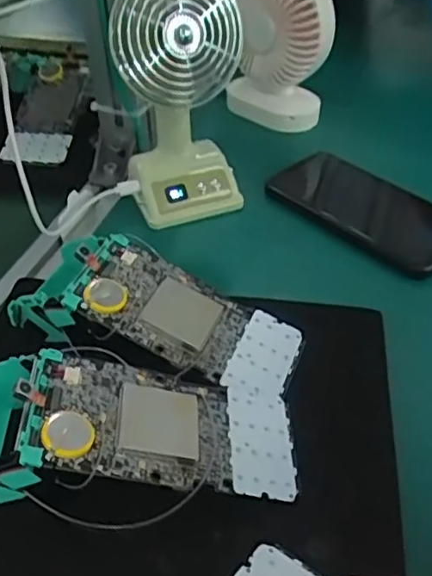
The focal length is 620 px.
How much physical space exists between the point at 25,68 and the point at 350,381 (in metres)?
0.505

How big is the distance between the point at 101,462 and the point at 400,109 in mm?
645

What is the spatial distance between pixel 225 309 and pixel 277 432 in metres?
0.086

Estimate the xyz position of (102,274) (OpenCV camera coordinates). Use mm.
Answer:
(-68, -8, 372)

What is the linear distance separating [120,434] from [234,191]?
0.281 meters

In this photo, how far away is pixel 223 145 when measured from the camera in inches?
22.09

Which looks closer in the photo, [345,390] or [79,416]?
[79,416]

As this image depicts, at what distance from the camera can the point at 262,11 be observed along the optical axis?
0.561 metres

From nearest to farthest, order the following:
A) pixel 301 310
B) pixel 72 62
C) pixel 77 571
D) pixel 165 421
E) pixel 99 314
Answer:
pixel 77 571
pixel 165 421
pixel 99 314
pixel 301 310
pixel 72 62

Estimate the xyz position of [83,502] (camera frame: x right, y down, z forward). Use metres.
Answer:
(-0.063, 0.101, 0.287)

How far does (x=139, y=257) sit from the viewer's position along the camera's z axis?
38.9cm

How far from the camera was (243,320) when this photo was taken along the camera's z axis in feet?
1.252

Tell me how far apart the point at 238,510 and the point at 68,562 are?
0.082 meters

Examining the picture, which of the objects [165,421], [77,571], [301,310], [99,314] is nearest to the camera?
[77,571]

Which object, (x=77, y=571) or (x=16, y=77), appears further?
(x=16, y=77)

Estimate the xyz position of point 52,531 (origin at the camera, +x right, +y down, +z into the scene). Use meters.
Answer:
(-0.076, 0.114, 0.283)

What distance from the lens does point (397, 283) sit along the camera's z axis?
447 millimetres

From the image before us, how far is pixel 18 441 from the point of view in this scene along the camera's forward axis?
27.6 cm

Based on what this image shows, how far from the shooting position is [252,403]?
0.340m

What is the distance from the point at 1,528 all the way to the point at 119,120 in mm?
376

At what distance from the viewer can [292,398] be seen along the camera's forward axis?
1.154ft

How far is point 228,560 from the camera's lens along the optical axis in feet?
0.929
